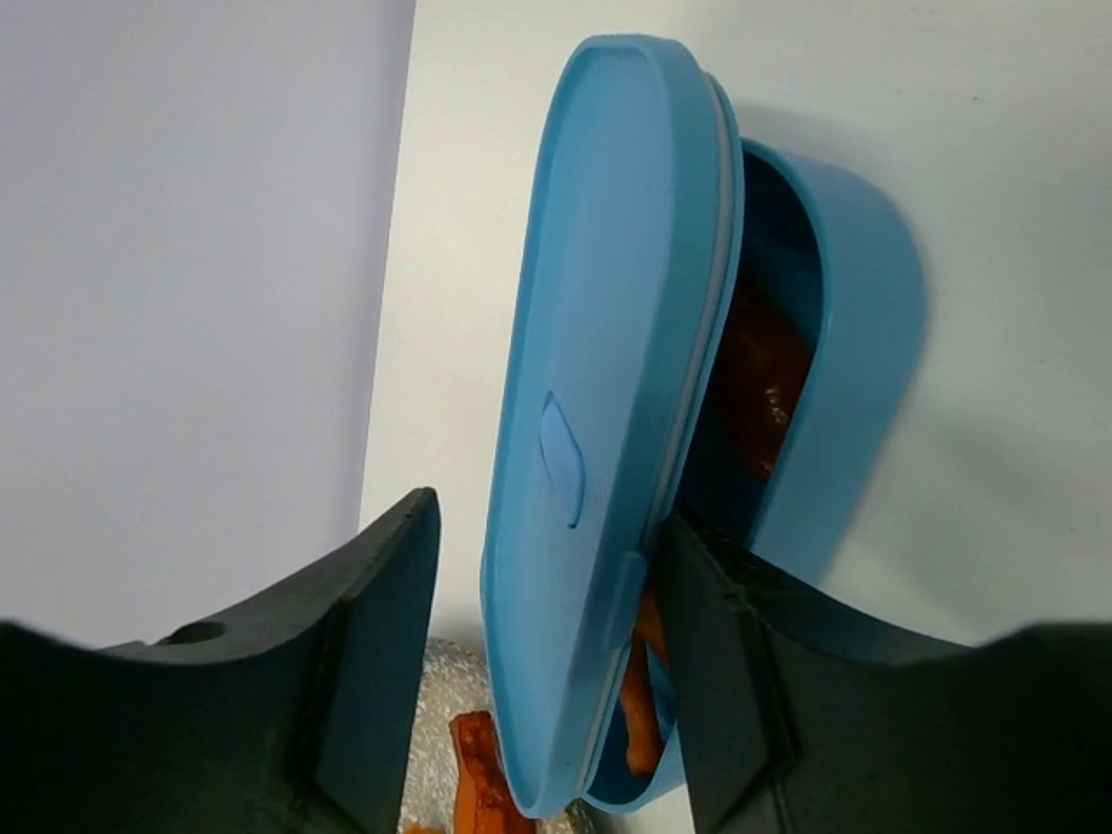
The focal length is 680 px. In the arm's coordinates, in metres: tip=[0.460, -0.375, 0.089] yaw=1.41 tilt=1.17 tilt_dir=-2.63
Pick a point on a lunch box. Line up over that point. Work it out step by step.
Lunch box: at (654, 195)
Where the gripper would land: (719, 491)
Gap right in the image ~ 0.034 m, after correcting for the viewing angle (in raw pixels, the point is left of the landing spot)
Gap up in the image ~ 0.060 m
Image right, in the arm's axes = (cos(yaw), sin(yaw)) = (cos(1.41), sin(1.41)) = (0.160, 0.987)
Image up, in the arm's axes = (-sin(yaw), cos(yaw)) = (-0.987, 0.160)
Move = gap right * image right + gap up * image up = 0.034 * (0.160, 0.987) + 0.060 * (-0.987, 0.160) = (-0.054, 0.043) m
New position = tip + move = (0.460, -0.375) + (-0.054, 0.043) = (0.406, -0.332) m
Length of the move = sqrt((-0.054)**2 + 0.043**2) = 0.069 m
Already lined up (within 0.02 m)? 0.069 >= 0.02, so no
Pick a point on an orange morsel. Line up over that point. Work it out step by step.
Orange morsel: at (483, 807)
Where the gripper would land: (719, 491)
Gap right in the image ~ -0.125 m
Gap up in the image ~ -0.155 m
Image right, in the arm's axes = (cos(yaw), sin(yaw)) = (cos(1.41), sin(1.41)) = (0.160, 0.987)
Image up, in the arm's axes = (-sin(yaw), cos(yaw)) = (-0.987, 0.160)
Move = gap right * image right + gap up * image up = -0.125 * (0.160, 0.987) + (-0.155) * (-0.987, 0.160) = (0.133, -0.148) m
New position = tip + move = (0.460, -0.375) + (0.133, -0.148) = (0.593, -0.523) m
Length of the move = sqrt(0.133**2 + (-0.148)**2) = 0.199 m
Already lined up (within 0.02 m)? 0.199 >= 0.02, so no
